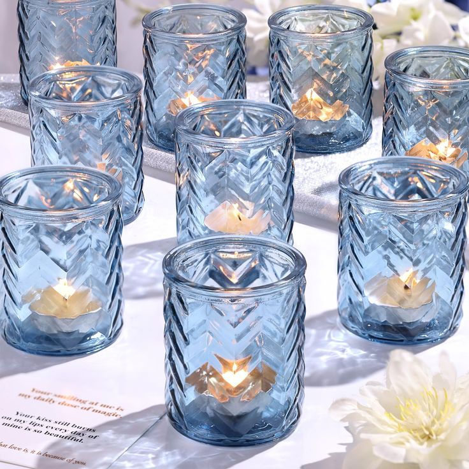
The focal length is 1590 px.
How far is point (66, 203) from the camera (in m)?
0.892
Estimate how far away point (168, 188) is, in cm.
105.9
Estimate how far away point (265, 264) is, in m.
0.787
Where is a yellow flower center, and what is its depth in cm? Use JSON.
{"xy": [423, 415], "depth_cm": 70.6}
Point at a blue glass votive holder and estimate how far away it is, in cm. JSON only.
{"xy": [234, 339], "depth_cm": 74.4}
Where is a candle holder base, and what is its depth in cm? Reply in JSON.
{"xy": [234, 424], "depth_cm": 75.2}
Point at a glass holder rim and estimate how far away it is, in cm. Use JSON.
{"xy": [233, 242], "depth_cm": 79.0}
